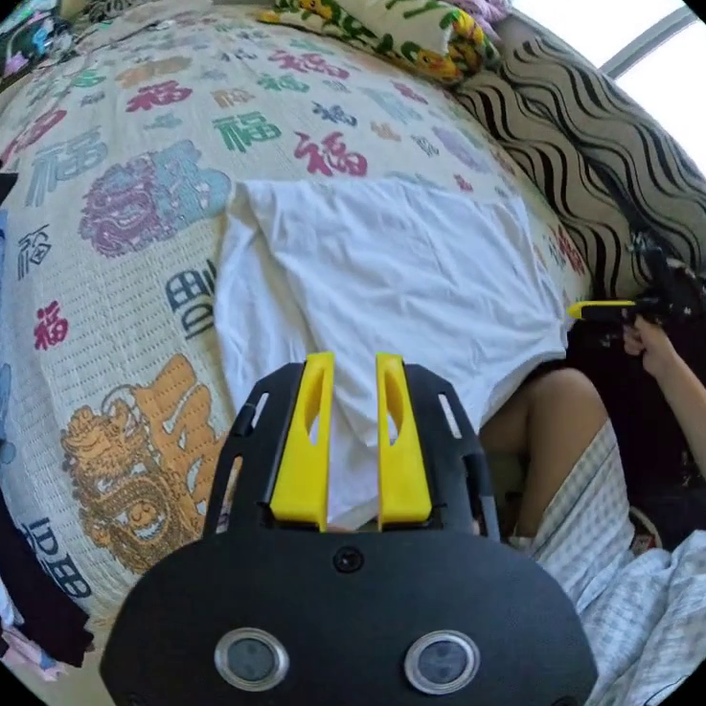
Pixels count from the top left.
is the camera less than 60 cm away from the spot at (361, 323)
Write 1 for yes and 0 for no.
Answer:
1
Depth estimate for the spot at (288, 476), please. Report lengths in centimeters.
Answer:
About 6.9 cm
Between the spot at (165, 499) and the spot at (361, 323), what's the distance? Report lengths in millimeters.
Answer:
About 244 mm
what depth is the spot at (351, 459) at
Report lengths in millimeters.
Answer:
About 238 mm
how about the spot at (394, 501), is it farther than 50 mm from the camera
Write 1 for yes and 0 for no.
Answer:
1
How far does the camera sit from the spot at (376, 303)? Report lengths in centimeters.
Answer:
About 28.0 cm
